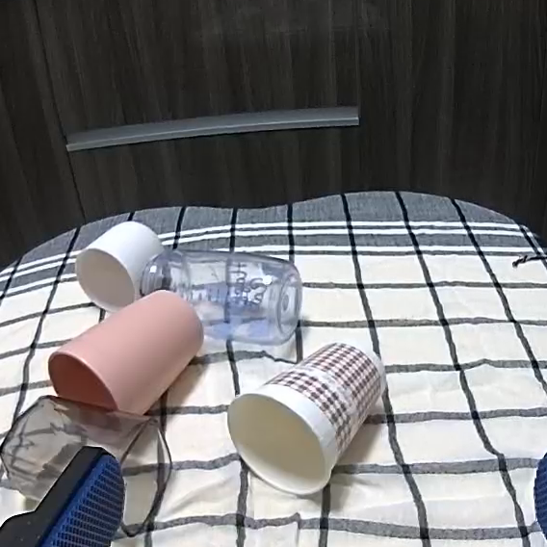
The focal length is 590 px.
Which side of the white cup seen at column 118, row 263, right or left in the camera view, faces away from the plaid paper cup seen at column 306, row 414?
left

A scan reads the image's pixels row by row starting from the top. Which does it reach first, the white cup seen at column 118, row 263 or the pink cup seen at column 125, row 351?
the white cup

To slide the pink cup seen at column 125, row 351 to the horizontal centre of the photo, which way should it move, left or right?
right

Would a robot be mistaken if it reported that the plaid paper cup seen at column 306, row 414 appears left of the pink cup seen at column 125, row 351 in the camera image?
yes

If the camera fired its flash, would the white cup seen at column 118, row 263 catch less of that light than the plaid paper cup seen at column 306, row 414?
yes

